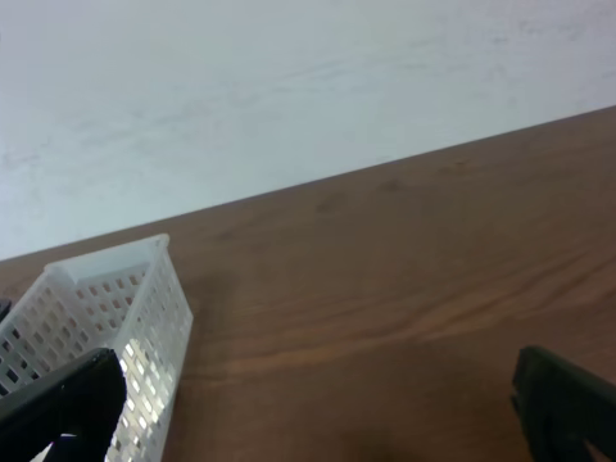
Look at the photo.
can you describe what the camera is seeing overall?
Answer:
a brown wood-look surface fills most of the view, with a plain pale wall behind it. a light-coloured basket full of small holes sits at the left, with something dark partly visible at its far left edge. the dark gripper fingers poke in at the lower left and right.
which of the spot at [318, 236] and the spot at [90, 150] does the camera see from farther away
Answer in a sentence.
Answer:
Of the spot at [318, 236] and the spot at [90, 150], the one with the larger depth is the spot at [90, 150].
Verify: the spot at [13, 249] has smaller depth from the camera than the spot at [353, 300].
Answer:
no
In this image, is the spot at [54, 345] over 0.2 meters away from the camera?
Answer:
yes
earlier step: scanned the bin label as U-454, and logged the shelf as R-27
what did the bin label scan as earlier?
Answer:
the bin label scanned as U-454.
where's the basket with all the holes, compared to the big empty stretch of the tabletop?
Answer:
to the left of it
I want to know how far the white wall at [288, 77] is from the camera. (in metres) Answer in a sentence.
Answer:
The white wall at [288, 77] appears at a camera distance of 0.551 meters.
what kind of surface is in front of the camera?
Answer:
it's a dark brown surface that looks like wood.
